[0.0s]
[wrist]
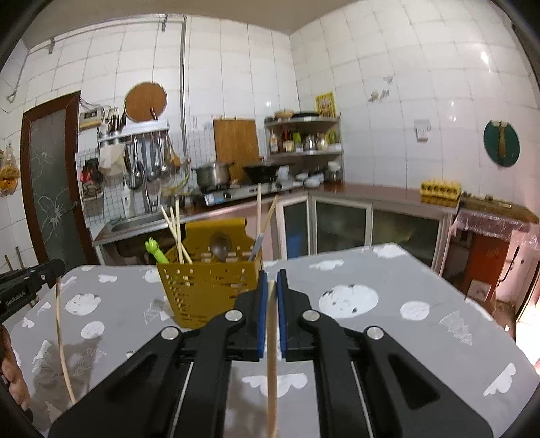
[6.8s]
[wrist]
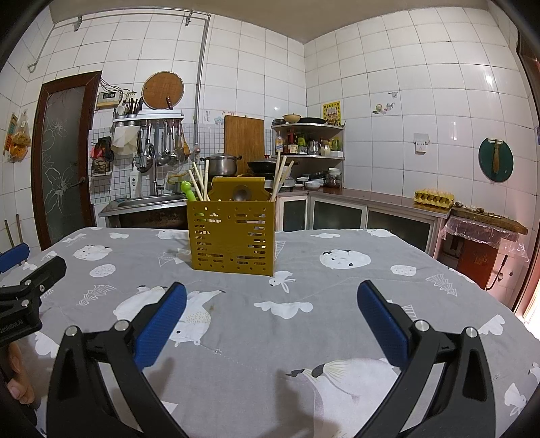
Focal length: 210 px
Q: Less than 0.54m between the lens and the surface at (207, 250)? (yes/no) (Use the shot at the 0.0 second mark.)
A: Yes
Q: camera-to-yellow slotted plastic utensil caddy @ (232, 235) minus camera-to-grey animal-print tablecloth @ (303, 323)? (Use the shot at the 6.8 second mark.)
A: 0.11m
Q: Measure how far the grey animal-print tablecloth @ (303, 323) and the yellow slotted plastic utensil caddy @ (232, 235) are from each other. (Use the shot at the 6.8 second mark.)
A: 0.18m
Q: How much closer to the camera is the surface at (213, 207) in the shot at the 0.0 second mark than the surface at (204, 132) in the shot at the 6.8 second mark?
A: 0.37m
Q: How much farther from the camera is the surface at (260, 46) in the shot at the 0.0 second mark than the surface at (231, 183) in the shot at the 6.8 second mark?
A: 1.30m
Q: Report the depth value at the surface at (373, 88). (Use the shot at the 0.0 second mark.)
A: 1.39m
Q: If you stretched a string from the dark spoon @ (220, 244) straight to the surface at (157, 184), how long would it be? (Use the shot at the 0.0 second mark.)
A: 1.38m
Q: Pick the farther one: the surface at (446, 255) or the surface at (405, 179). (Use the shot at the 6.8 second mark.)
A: The surface at (405, 179)
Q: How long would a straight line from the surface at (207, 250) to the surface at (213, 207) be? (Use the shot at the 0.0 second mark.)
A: 0.97m
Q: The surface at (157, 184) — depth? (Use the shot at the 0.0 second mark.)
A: 1.40m
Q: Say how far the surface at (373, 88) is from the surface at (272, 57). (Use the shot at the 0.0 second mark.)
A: 1.19m
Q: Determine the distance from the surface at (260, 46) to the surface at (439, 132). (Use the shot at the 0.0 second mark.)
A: 1.98m
